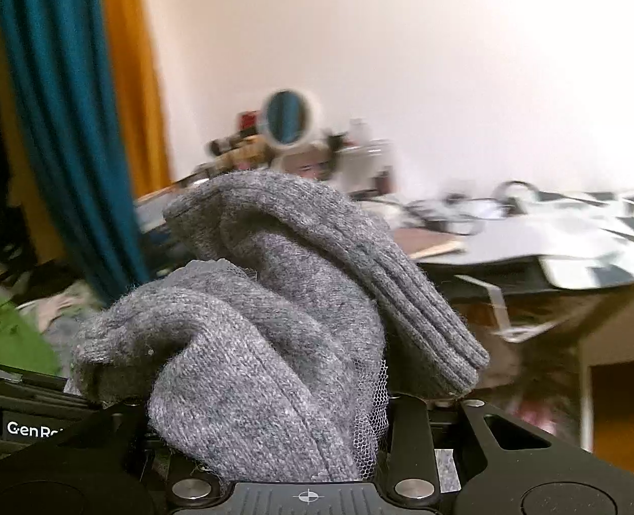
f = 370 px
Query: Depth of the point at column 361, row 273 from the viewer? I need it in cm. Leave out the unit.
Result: 9.2
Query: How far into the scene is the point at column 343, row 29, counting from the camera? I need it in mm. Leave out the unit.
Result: 1052
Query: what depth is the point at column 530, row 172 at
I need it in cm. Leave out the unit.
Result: 105.7
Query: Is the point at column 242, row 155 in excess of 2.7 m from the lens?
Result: no
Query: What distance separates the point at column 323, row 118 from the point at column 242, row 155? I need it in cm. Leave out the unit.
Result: 30.2
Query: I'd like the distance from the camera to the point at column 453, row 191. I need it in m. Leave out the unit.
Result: 1.168
